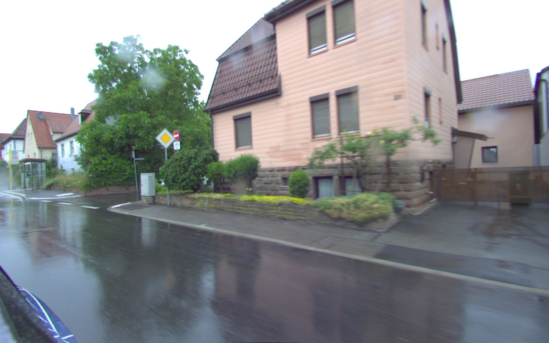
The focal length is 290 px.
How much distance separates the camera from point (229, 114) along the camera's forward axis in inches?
494

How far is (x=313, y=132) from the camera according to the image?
32.1ft

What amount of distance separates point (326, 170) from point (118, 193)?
53.3 feet

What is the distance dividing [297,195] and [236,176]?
2480 mm

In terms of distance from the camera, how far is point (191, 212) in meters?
10.4

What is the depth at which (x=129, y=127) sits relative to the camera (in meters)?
18.7

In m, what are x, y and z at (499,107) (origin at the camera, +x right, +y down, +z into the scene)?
(12.44, -3.31, 15.45)

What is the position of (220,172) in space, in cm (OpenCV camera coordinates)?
(-189, 6, 1071)

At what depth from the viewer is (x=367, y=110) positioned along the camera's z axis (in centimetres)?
844

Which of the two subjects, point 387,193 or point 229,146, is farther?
point 229,146

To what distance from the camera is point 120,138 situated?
19.6 m

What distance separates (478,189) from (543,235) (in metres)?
1.92

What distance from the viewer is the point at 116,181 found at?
19.6 m

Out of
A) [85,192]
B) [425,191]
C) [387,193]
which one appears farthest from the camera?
[85,192]

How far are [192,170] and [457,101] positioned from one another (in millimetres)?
12790

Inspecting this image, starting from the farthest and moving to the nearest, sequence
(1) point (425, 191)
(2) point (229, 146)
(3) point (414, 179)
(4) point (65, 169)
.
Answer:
1. (4) point (65, 169)
2. (2) point (229, 146)
3. (1) point (425, 191)
4. (3) point (414, 179)

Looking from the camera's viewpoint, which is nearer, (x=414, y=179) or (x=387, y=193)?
(x=387, y=193)

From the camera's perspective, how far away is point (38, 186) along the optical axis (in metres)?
26.2

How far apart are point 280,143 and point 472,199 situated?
21.4 feet

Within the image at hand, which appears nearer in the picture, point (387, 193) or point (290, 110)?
point (387, 193)

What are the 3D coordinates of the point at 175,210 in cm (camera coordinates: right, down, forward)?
(-360, 147, 1086)

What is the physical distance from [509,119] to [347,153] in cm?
1374

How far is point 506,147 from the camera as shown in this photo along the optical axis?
50.7ft
